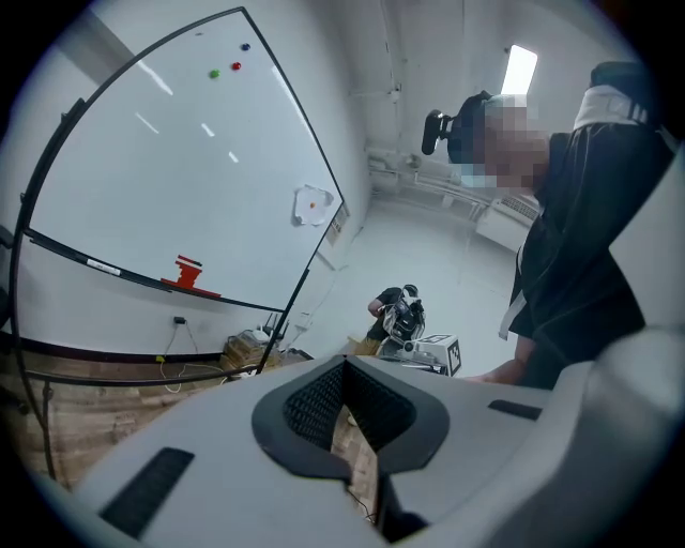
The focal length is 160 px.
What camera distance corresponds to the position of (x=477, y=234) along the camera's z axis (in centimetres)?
213.9

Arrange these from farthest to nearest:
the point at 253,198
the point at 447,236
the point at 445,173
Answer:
the point at 447,236
the point at 445,173
the point at 253,198

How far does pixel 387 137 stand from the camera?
165.3 cm

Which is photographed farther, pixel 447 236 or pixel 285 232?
pixel 447 236

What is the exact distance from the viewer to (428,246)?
2316 millimetres

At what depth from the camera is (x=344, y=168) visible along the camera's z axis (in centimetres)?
170.2

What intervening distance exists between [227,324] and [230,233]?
1121 mm

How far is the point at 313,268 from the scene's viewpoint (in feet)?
6.651

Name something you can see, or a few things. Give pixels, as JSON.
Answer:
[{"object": "red block", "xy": [191, 273]}, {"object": "whiteboard", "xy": [162, 161]}]

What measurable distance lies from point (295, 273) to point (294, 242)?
0.209 meters

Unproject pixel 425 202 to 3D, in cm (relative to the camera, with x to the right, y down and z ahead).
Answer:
(140.8, -123.6, 243.2)

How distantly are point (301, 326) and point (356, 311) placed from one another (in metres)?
0.839

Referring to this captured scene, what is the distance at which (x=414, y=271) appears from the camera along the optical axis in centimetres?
226.6

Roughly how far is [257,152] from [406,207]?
266.6cm

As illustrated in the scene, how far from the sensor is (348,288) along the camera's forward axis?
2451 millimetres

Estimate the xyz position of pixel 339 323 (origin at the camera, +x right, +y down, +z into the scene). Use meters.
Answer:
(-0.038, 0.710, 2.309)

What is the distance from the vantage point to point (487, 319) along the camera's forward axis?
1.787 m

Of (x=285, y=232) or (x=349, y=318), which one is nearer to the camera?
(x=285, y=232)
